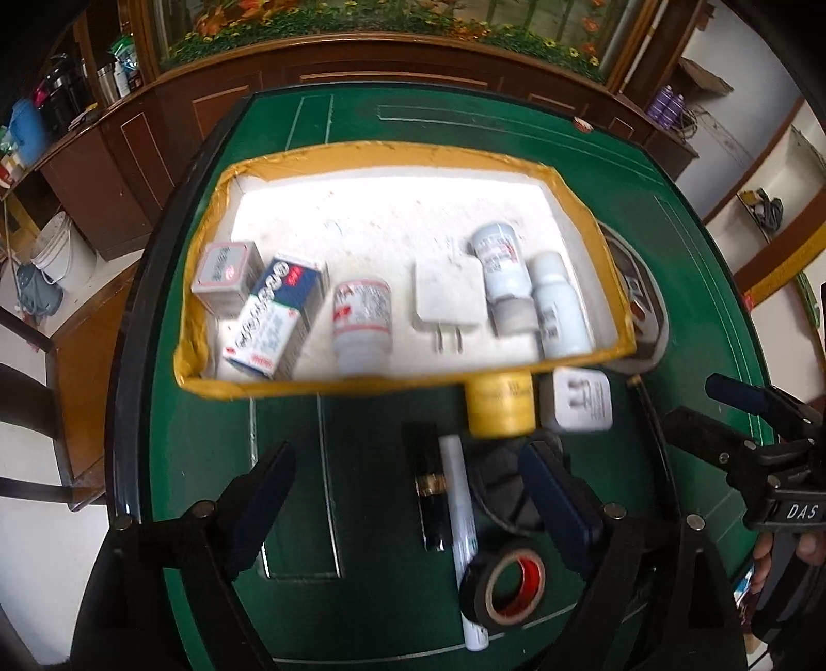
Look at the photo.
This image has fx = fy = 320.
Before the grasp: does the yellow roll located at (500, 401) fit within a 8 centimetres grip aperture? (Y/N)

Y.

